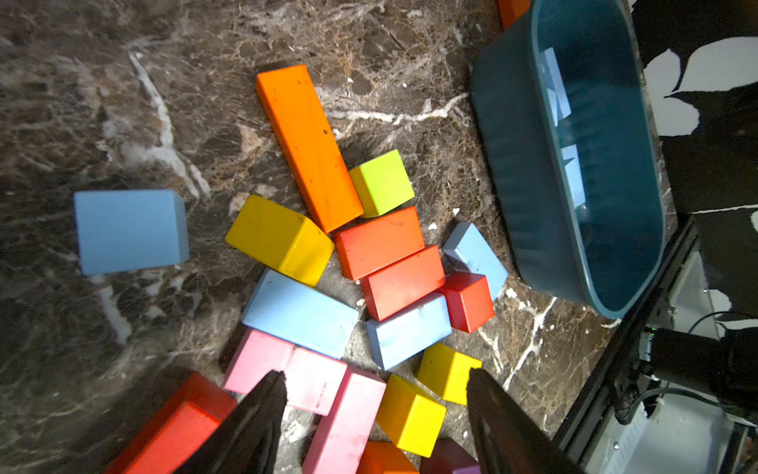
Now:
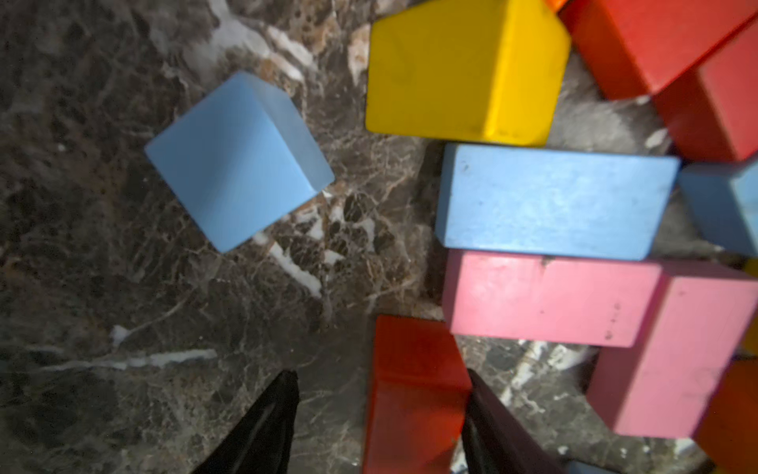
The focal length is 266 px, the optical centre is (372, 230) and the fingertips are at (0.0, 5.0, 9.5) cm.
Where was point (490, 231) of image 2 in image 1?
[271, 321]
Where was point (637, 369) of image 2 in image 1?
[329, 433]
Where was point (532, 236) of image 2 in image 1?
[291, 331]
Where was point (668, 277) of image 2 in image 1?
[350, 372]
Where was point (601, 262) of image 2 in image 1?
[320, 355]
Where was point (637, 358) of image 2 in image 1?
[330, 424]
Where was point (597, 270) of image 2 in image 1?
[318, 360]
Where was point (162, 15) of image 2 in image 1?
[122, 120]
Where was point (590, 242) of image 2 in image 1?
[318, 342]
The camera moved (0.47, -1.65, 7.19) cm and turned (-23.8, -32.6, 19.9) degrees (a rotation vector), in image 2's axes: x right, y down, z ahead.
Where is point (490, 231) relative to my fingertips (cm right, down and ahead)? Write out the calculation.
In image 1: (271, 321)
Lens distortion: small
Without the rotation = (271, 321) rotated by (23.8, 32.6, -19.9) degrees = (443, 206)
Parallax in x = 443 − 490 = -47 px
Pixels from centre = 443 − 372 = 71 px
Depth = (focal length × move right − pixels from centre × move ahead) / parallax = (266 × 0.47 − 71 × 7.19) / (-47) = (125.02 − 510.49) / (-47) = -385.47 / (-47) = 8.2 cm
Right of the camera = (x − centre x) × depth / focal length = (490 − 372) × 8.2 / 266 = 3.6 cm
Down from the camera = (y − centre y) × depth / focal length = (231 − 230) × 8.2 / 266 = 0.0 cm
From the fingertips = (right, down, depth) − fingertips = (3.6, 0.0, 8.2) − (0.0, 5.0, 9.5) = (3.6, -5.0, -1.3) cm
Between the fingers? no
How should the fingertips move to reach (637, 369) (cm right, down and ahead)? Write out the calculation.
In image 1: (329, 433)
Lens distortion: small
Without the rotation = (329, 433) rotated by (23.8, 32.6, -19.9) degrees = (531, 285)
Parallax in x = 531 − 637 = -106 px
Pixels from centre = 531 − 372 = 159 px
Depth = (focal length × move right − pixels from centre × move ahead) / parallax = (266 × 0.47 − 159 × 7.19) / (-106) = (125.02 − 1143.21) / (-106) = -1018.19 / (-106) = 9.6 cm
Right of the camera ≈ 9.7 cm
Down from the camera ≈ 4.7 cm
From the fingertips = (right, down, depth) − fingertips = (9.7, 4.7, 9.6) − (0.0, 5.0, 9.5) = (9.7, -0.3, 0.1) cm
Between the fingers? no
